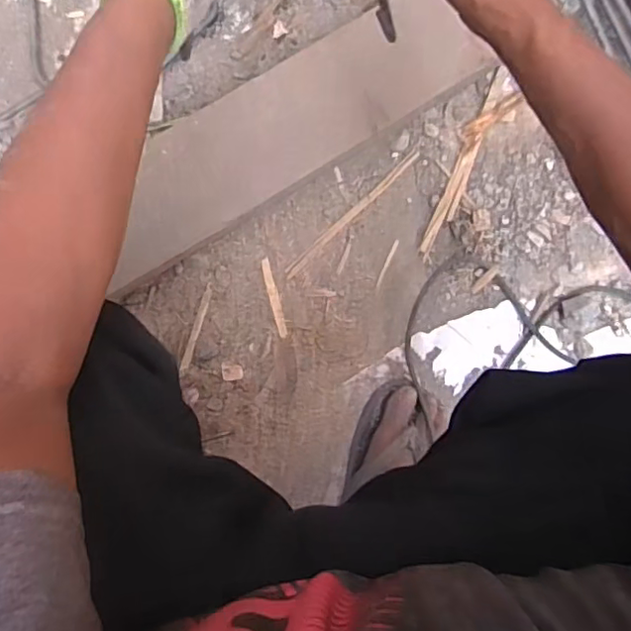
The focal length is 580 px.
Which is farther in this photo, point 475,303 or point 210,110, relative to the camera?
point 475,303

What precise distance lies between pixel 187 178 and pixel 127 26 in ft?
0.969

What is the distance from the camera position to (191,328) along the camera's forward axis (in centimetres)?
65.6

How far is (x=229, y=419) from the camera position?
2.170 feet

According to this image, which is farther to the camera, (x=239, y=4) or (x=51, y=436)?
(x=239, y=4)

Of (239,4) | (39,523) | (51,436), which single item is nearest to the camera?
(39,523)

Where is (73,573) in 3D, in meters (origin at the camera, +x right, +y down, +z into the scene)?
(-0.094, 0.099, 0.221)

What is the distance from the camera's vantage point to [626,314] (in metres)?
0.723

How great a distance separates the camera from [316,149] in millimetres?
610

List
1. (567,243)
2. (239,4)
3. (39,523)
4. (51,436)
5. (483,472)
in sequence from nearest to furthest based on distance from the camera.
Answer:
(39,523), (51,436), (483,472), (239,4), (567,243)

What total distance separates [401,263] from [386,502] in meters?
0.346

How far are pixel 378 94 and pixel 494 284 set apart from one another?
0.262 meters

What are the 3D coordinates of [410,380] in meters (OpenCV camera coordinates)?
(0.106, 0.073, 0.667)

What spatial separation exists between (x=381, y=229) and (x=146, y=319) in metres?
0.294

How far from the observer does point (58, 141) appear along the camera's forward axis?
0.275 meters

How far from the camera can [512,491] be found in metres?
0.361

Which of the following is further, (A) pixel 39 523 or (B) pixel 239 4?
(B) pixel 239 4

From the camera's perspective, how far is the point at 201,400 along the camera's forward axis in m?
0.656

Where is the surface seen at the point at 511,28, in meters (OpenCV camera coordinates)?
(0.126, -0.186, 0.381)

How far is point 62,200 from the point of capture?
0.886 feet

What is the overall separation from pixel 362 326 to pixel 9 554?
516 mm

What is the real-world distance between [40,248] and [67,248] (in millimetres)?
13

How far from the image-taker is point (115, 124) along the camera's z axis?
29.1 cm
